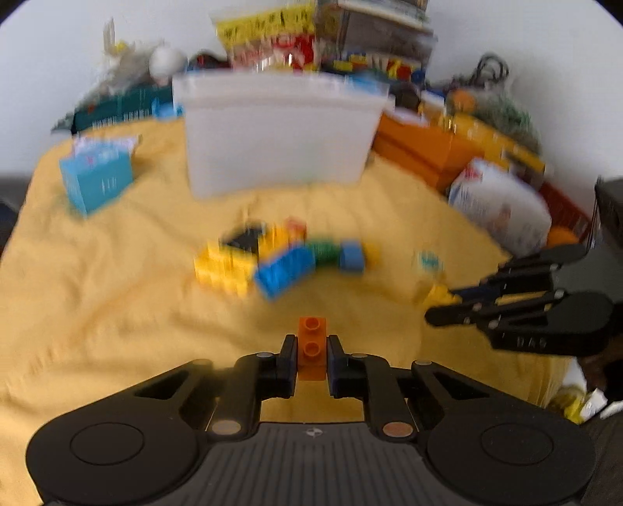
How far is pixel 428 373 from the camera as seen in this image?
8.4 centimetres

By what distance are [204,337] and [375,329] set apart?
0.427 ft

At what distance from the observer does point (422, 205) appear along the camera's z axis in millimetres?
377

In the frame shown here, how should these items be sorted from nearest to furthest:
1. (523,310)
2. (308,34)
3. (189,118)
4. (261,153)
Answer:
1. (523,310)
2. (189,118)
3. (261,153)
4. (308,34)

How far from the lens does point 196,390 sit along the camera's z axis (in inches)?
3.00

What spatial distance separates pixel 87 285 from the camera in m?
0.199

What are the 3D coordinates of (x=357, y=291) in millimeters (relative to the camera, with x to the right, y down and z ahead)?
(41, 13, 250)

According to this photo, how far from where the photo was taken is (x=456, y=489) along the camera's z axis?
0.128 ft

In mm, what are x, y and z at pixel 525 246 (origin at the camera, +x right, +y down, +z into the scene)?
(319, -44, 344)

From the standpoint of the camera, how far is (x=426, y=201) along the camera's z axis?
0.389 metres

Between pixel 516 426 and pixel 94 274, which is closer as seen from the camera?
pixel 516 426

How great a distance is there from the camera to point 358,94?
11.00 inches

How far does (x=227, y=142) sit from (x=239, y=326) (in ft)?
0.634

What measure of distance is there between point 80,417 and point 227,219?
0.850ft

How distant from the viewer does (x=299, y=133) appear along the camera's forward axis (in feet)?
0.986

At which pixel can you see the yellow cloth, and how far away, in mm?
(117,296), 197 mm

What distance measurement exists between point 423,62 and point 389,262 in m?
0.651

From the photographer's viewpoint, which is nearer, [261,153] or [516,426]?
[516,426]

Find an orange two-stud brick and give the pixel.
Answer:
[312,350]

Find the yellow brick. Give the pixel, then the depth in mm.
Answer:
(438,296), 242 mm
